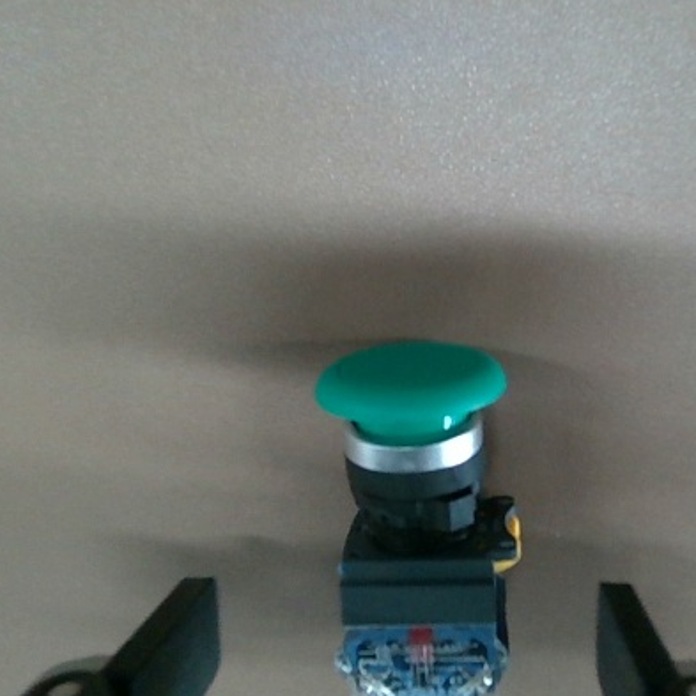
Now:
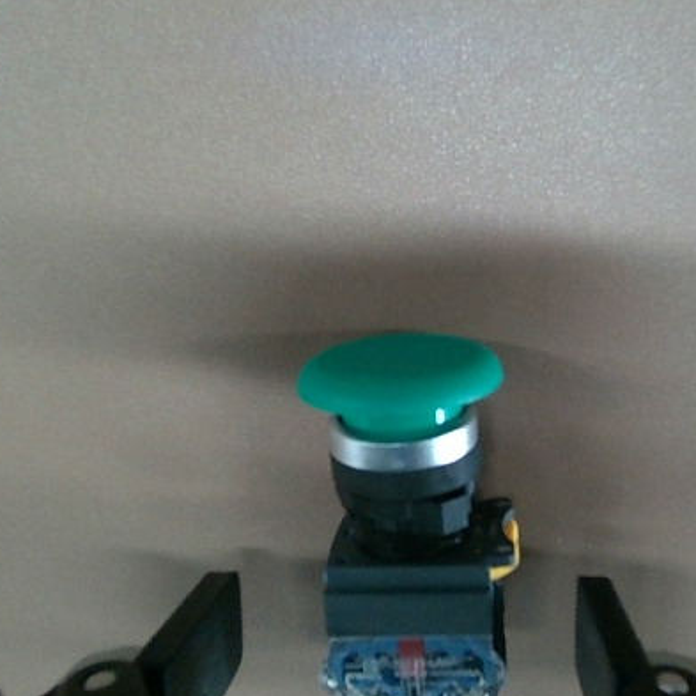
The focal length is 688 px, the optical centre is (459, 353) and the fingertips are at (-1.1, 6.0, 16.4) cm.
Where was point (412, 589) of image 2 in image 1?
[421, 580]
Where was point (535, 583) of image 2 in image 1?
[533, 569]
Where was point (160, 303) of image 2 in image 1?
[173, 301]
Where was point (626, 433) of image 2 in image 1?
[620, 433]
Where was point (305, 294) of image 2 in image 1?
[314, 294]
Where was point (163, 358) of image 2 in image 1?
[178, 354]
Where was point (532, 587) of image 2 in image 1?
[530, 573]
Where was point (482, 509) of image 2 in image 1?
[486, 506]
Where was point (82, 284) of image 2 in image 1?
[95, 282]
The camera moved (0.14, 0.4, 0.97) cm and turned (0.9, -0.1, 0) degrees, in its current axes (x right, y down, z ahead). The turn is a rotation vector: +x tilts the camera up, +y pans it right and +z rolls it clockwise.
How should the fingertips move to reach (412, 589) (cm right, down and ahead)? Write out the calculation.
Match in image 1: (421, 580)
Lens distortion: small
With the camera's turn undone = (421, 580) rotated by (-0.9, 0.1, 0) degrees = (422, 592)
Disparity in x = 422 - 412 = 10 px
Pixels from centre = 422 - 459 = -37 px
Depth = (focal length × move right - pixels from centre × move ahead) / disparity = (688 × 0.14 - (-37) × 0.97) / 10 = (96.32 - (-35.89)) / 10 = 132.21 / 10 = 13.2 cm
Right of the camera = (x - centre x) × depth / focal length = (412 - 459) × 13.2 / 688 = -0.9 cm
Down from the camera = (y - centre y) × depth / focal length = (589 - 353) × 13.2 / 688 = 4.5 cm
Offset = (right, down, depth) - fingertips = (-0.9, 4.5, 13.2) - (-1.1, 6.0, 16.4) = (0.2, -1.5, -3.2) cm
Would closing now pinch that exact spot? maybe
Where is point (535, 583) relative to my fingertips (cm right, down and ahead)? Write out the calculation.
Match in image 1: (533, 569)
Lens distortion: small
With the camera's turn undone = (533, 569) rotated by (-0.9, 0.1, 0) degrees = (535, 581)
Disparity in y = 581 - 583 = -2 px, too small to triangulate
Estimated depth ≈ 16.0 cm
Right of the camera = (x - centre x) × depth / focal length = (535 - 459) × 16.0 / 688 = 1.8 cm
Down from the camera = (y - centre y) × depth / focal length = (583 - 353) × 16.0 / 688 = 5.3 cm
Offset = (right, down, depth) - fingertips = (1.8, 5.3, 16.0) - (-1.1, 6.0, 16.4) = (2.9, -0.7, -0.4) cm
Would closing now pinch that exact spot? maybe
